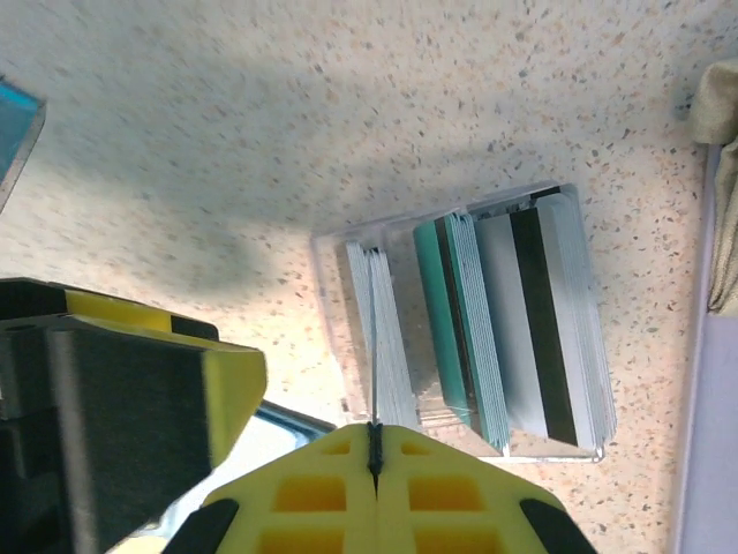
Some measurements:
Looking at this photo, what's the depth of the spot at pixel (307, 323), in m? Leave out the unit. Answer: 0.248
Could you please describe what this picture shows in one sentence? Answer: A yellow gripper is positioned over a clear plastic box holding several stacks of cards on a speckled, light-coloured surface, with a few other objects partly visible at the edges.
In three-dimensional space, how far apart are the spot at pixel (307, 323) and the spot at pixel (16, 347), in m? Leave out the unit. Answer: 0.153
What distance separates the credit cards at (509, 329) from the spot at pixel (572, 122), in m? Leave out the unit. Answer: 0.112
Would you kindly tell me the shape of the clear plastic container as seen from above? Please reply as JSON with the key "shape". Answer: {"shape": "rectangular"}
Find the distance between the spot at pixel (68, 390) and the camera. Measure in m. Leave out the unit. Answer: 0.105
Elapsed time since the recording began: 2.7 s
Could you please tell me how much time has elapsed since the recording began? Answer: 2.7 seconds
